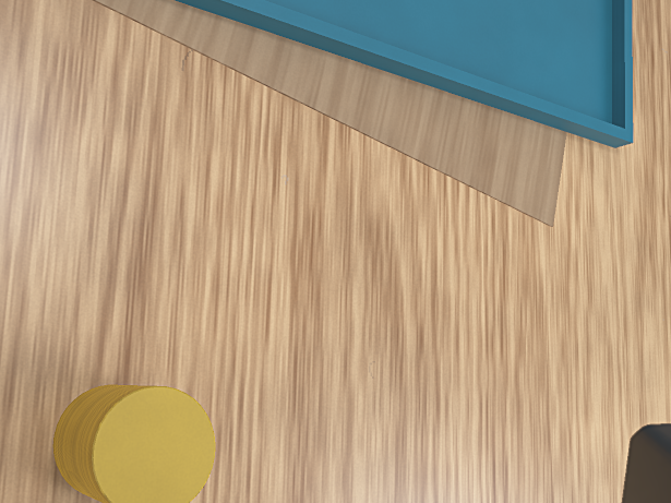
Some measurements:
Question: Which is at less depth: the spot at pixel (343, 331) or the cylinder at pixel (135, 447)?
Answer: the cylinder at pixel (135, 447)

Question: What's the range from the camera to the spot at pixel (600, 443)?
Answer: 36.4 cm

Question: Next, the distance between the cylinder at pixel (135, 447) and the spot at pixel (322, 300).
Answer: 10.4 cm

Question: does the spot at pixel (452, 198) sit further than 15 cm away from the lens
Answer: yes

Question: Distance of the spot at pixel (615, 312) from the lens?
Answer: 38.1 cm

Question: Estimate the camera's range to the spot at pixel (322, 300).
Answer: 29.4 cm

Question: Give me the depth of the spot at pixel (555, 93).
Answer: 37.3 cm

